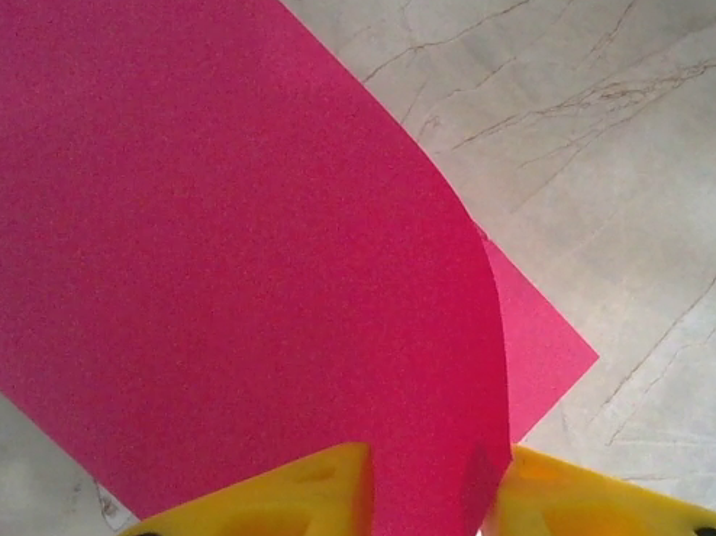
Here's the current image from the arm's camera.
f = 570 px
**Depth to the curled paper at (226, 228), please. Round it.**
5 inches

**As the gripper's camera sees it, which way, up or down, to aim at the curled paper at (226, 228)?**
Up

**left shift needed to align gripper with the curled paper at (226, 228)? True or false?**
True

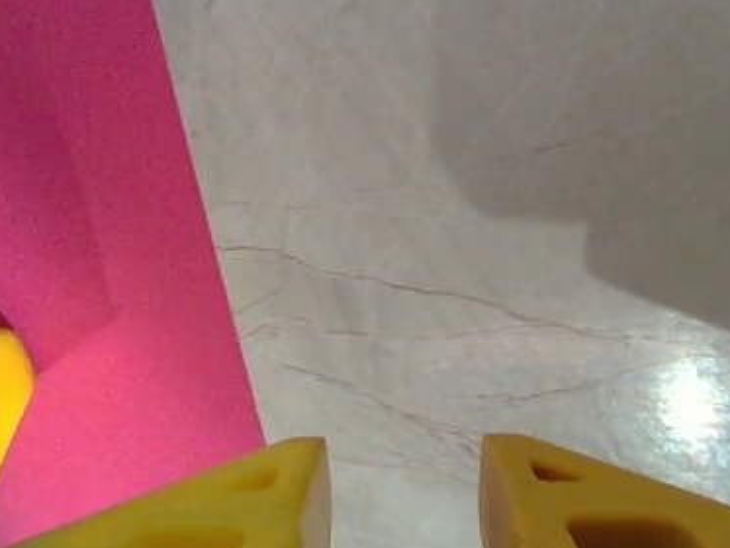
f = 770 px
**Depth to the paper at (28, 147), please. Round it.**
7 inches

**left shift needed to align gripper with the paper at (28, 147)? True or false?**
True

